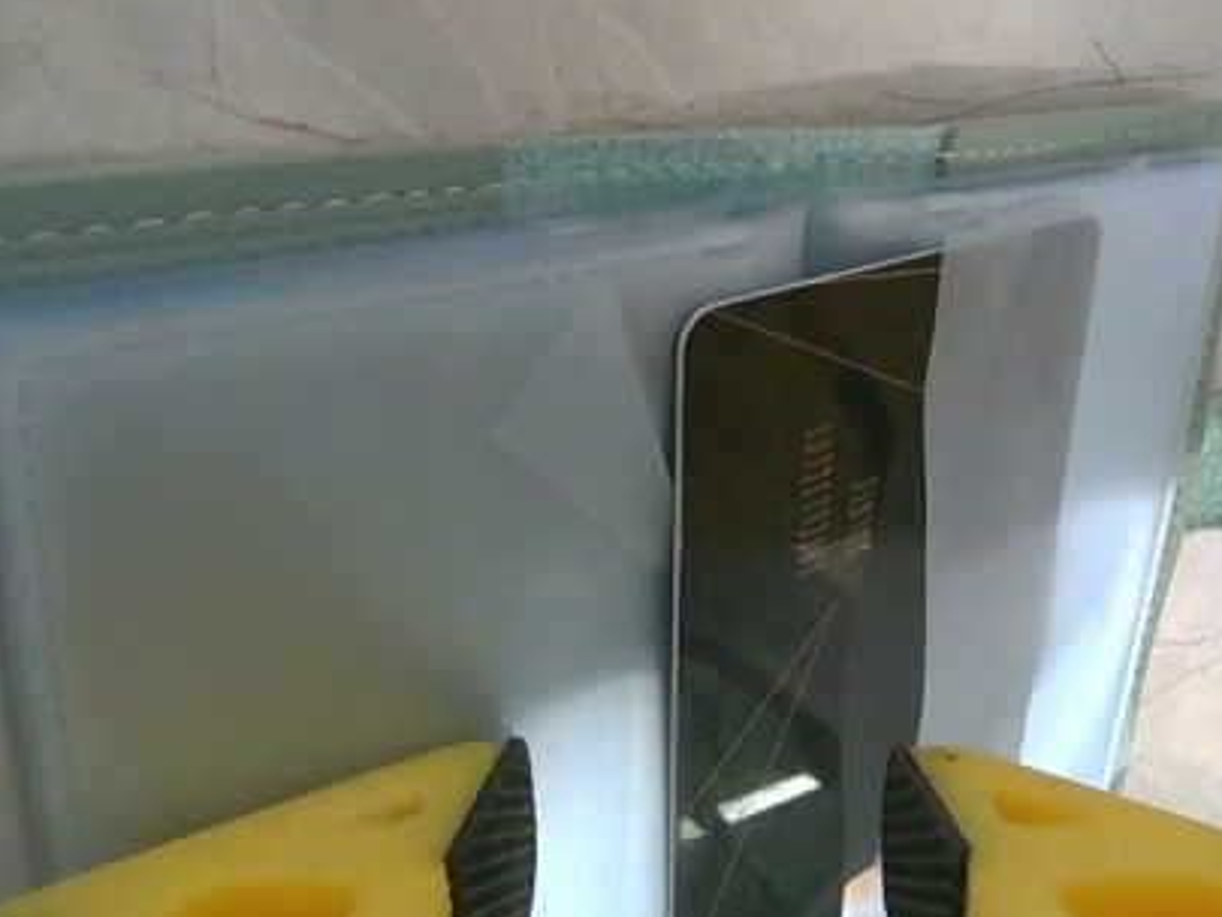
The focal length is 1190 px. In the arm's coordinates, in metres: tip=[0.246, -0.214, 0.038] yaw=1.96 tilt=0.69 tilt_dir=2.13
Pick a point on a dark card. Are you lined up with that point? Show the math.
Dark card: pixel (795, 541)
Spot straight below the gripper: (589, 707)
Error right in the picture ≈ 0.024 m
Error up in the picture ≈ 0.009 m
Picture right, in the arm's axes = (cos(yaw), sin(yaw)) = (cos(1.96), sin(1.96)) = (-0.379, 0.925)
Picture up, in the arm's axes = (-sin(yaw), cos(yaw)) = (-0.925, -0.379)
Move = error right × picture right + error up × picture up = 0.024 × (-0.379, 0.925) + 0.009 × (-0.925, -0.379) = (-0.017, 0.019) m
Goal = tip + move = (0.246, -0.214) + (-0.017, 0.019) = (0.229, -0.195) m
Distance to move = √((-0.017)² + 0.019²) = 0.025 m
Lined up (within 0.02 m)? 0.025 ≥ 0.02, so no
